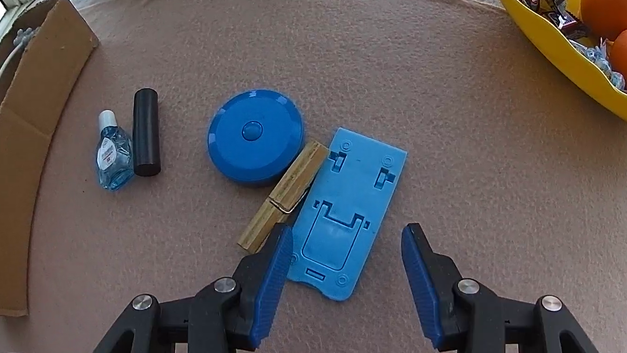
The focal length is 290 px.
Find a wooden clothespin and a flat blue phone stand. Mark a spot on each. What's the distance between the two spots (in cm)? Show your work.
Wooden clothespin: at (284, 196), depth ≈ 12.5 cm
Flat blue phone stand: at (350, 206), depth ≈ 13.0 cm
Difference across the image ≈ 2.9 cm
Depth difference = 13.0 - 12.5 = 0.5 cm
Total distance = √(difference across the image² + depth difference²) = √(2.9² + 0.5²) = 2.9 cm
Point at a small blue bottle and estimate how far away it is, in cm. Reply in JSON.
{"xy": [113, 159], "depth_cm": 12.1}
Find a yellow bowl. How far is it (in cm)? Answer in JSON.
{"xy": [532, 27], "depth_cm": 13.8}
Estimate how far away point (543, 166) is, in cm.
14.8
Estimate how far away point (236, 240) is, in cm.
12.9
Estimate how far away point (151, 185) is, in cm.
13.5
